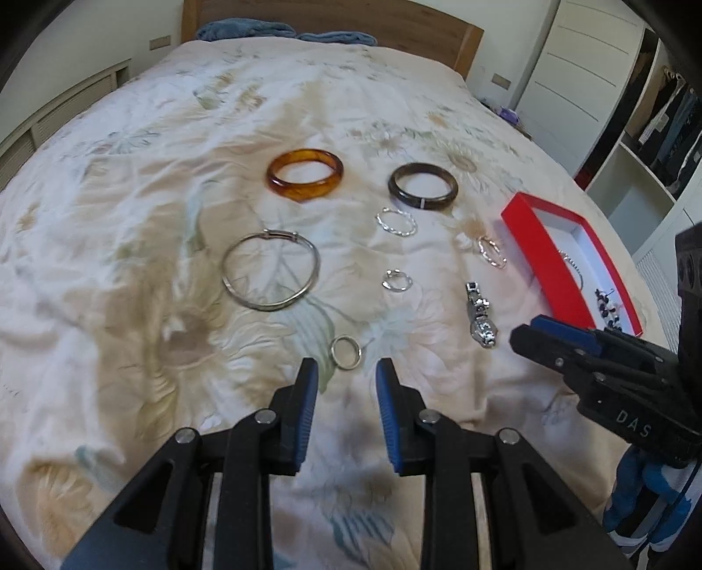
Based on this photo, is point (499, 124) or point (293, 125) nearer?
point (293, 125)

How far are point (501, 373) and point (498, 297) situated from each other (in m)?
0.070

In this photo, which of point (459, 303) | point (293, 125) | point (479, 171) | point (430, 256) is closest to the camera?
point (459, 303)

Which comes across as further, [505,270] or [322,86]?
[322,86]

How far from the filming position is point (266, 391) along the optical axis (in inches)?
5.09

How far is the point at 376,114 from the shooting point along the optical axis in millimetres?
381

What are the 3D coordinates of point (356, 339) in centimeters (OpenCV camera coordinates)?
(0.5, 2.7, 16.2)

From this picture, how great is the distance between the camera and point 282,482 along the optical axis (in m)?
0.105

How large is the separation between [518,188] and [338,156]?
0.285 meters

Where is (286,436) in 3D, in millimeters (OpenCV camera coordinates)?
(-18, 43, 72)

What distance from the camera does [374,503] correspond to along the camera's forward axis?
0.345 ft

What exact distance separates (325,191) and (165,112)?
13.19 inches

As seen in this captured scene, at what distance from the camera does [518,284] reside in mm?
223

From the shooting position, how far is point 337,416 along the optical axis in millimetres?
131

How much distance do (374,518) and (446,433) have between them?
79mm

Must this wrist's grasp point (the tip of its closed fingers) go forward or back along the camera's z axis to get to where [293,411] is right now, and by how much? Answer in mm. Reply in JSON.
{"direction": "back", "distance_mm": 48}

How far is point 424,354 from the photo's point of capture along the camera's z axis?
0.161m

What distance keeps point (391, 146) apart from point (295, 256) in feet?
0.744

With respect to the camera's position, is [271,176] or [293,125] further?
[293,125]

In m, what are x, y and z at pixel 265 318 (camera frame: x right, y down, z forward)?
(-0.050, 0.014, 0.159)

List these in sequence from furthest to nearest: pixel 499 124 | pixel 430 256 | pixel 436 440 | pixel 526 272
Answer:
1. pixel 499 124
2. pixel 526 272
3. pixel 430 256
4. pixel 436 440

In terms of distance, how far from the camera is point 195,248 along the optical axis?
164 mm

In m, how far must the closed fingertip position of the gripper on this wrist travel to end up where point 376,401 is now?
0.030

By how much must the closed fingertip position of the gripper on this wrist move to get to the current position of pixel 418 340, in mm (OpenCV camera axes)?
(45, -6, 35)

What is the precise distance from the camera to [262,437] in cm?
6.9

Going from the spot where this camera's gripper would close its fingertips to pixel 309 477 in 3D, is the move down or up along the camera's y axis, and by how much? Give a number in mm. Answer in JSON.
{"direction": "down", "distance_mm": 54}

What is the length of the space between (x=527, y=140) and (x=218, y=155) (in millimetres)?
976
